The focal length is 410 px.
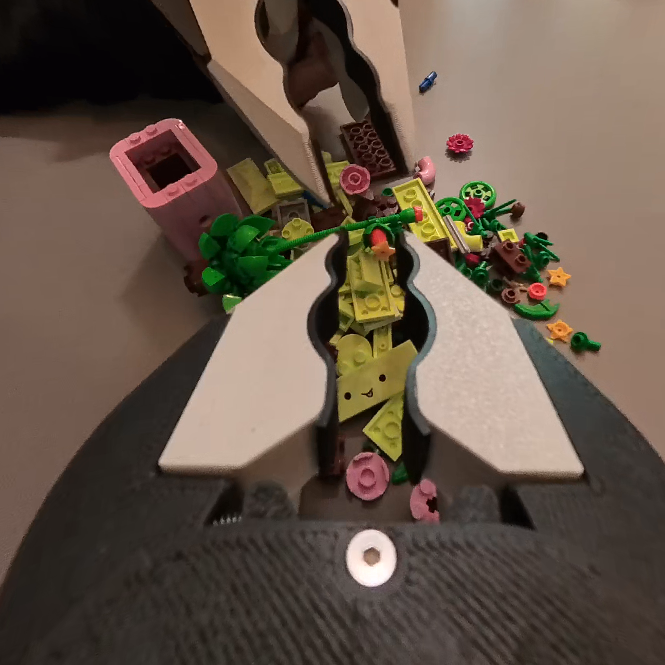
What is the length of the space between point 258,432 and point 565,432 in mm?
51

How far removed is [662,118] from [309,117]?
0.212 meters

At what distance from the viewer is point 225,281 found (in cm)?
17.4

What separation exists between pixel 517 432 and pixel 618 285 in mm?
149

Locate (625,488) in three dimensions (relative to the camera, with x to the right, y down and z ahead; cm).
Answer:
(4.4, 2.3, 6.1)

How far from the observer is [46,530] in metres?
0.065

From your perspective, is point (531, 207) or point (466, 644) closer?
point (466, 644)

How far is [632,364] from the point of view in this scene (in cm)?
16.1

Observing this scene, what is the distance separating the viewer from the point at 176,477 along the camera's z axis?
0.069m

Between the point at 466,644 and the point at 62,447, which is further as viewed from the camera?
the point at 62,447

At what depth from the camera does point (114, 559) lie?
61 millimetres

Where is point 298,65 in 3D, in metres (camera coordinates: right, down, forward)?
(-0.018, -0.141, 0.202)

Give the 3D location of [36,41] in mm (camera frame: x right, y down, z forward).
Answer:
(-185, -185, 256)

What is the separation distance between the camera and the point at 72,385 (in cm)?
20.1

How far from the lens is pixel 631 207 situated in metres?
0.188

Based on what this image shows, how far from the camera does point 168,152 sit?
190 mm

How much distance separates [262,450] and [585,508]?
0.159 ft

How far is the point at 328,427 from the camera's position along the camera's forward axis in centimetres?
7.5

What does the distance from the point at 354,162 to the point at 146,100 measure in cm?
17.0
